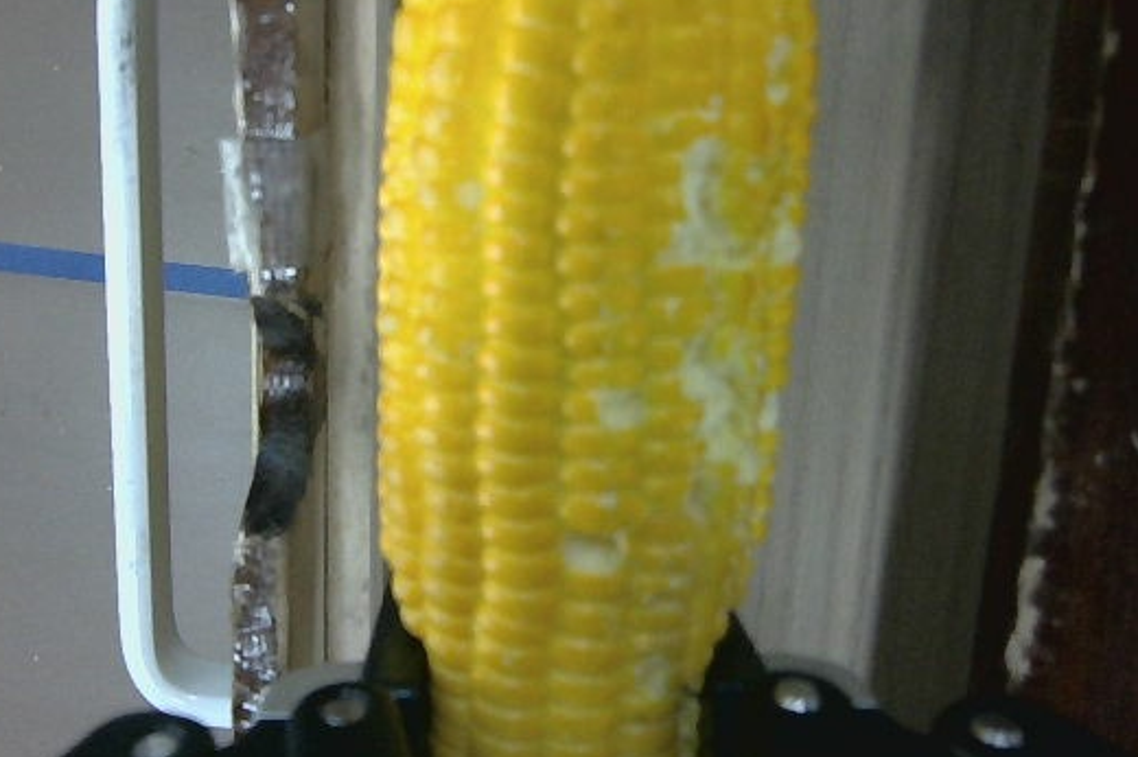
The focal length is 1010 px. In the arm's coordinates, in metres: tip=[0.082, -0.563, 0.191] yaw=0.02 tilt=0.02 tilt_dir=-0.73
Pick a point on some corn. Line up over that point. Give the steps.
Corn: at (602, 108)
Where the gripper would land: (544, 612)
Error right in the image ≈ 0.005 m
Error up in the image ≈ 0.078 m
Image right, in the arm's axes = (cos(yaw), sin(yaw)) = (cos(0.02), sin(0.02)) = (1.000, 0.020)
Image up, in the arm's axes = (-sin(yaw), cos(yaw)) = (-0.020, 1.000)
Move = error right × image right + error up × image up = 0.005 × (1.000, 0.020) + 0.078 × (-0.020, 1.000) = (0.003, 0.078) m
New position = tip + move = (0.082, -0.563) + (0.003, 0.078) = (0.085, -0.485) m
Length of the move = √(0.003² + 0.078²) = 0.078 m
Lined up already (within 0.02 m)? 0.078 ≥ 0.02, so no
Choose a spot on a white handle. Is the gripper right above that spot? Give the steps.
White handle: at (184, 683)
Where the gripper would land: (544, 612)
Error right in the image ≈ -0.073 m
Error up in the image ≈ -0.041 m
Image right, in the arm's axes = (cos(yaw), sin(yaw)) = (cos(0.02), sin(0.02)) = (1.000, 0.020)
Image up, in the arm's axes = (-sin(yaw), cos(yaw)) = (-0.020, 1.000)
Move = error right × image right + error up × image up = -0.073 × (1.000, 0.020) + (-0.041) × (-0.020, 1.000) = (-0.072, -0.042) m
New position = tip + move = (0.082, -0.563) + (-0.072, -0.042) = (0.010, -0.605) m
Length of the move = √((-0.072)² + (-0.042)²) = 0.083 m
Lined up (within 0.02 m)? 0.083 ≥ 0.02, so no
